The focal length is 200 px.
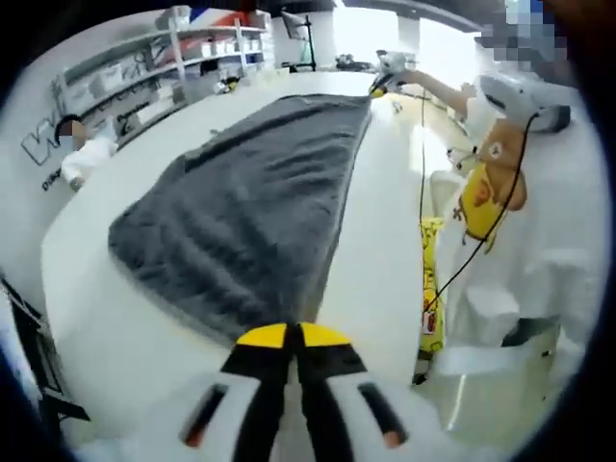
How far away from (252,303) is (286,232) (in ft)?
0.23

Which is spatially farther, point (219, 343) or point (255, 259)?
point (255, 259)

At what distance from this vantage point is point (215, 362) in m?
0.11

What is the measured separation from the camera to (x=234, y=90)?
3.375 feet

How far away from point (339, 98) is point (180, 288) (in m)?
0.63

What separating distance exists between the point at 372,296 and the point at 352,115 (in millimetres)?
409

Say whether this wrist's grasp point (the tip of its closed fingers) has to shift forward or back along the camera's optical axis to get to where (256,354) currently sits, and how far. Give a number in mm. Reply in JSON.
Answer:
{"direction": "back", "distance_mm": 47}

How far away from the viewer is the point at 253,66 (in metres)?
3.16

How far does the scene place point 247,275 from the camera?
152mm

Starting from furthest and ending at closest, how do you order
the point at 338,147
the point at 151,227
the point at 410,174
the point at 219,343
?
the point at 338,147, the point at 410,174, the point at 151,227, the point at 219,343

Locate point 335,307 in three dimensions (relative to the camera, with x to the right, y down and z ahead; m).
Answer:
(0.022, 0.054, 0.137)

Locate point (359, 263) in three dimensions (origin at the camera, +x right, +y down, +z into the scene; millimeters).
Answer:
(45, 25, 160)

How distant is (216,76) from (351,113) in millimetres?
2584

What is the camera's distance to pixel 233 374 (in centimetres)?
6.0

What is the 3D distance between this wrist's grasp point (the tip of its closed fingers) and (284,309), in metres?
0.01

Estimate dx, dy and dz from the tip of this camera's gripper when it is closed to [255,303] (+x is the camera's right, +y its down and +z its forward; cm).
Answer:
(-3.2, 0.1, 1.2)

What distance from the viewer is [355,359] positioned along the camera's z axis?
0.07 m

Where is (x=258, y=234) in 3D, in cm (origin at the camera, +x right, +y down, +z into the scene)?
(-4.1, 0.2, 17.8)

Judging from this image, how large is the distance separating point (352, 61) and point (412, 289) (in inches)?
165.32

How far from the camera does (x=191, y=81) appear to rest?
1.88 metres

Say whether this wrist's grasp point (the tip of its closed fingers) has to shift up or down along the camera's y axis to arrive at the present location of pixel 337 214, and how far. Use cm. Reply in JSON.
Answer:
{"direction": "up", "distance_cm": 6.8}

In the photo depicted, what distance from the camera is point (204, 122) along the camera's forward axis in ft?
1.70

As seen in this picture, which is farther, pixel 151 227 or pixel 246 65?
pixel 246 65

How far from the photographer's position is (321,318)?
0.435ft

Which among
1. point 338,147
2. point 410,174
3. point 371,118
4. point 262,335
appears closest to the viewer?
point 262,335

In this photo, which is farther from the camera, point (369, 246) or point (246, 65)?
point (246, 65)

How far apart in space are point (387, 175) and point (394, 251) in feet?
0.40
